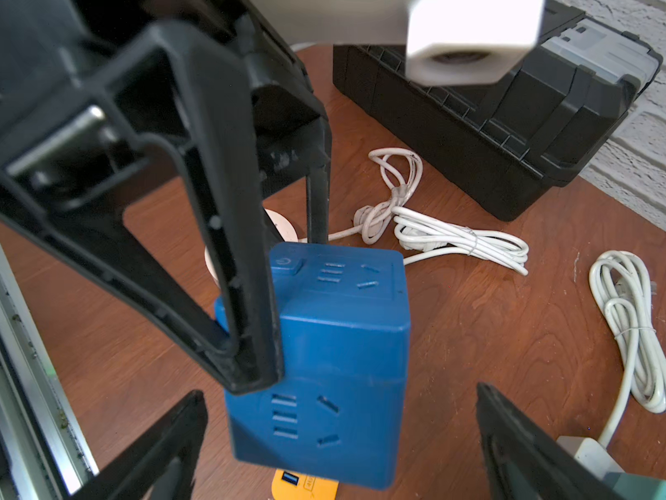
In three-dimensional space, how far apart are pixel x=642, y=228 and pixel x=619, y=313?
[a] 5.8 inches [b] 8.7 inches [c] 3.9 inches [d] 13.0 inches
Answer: b
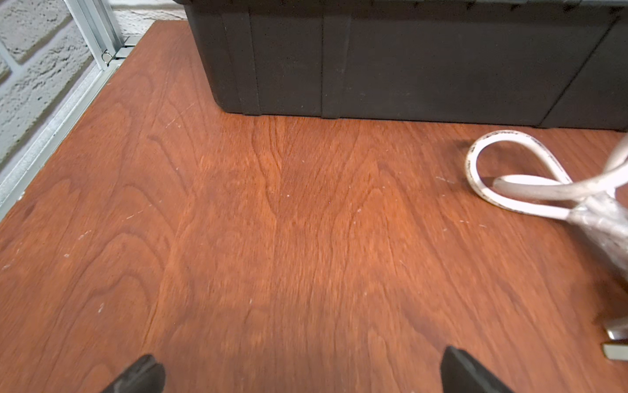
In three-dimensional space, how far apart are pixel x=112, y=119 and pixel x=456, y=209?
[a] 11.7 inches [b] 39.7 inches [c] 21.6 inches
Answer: a
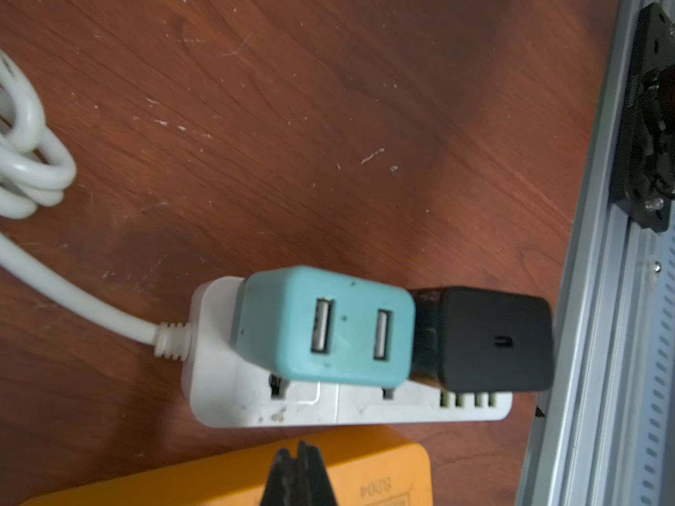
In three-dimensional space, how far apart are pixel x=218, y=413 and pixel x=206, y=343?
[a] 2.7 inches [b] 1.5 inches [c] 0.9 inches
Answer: c
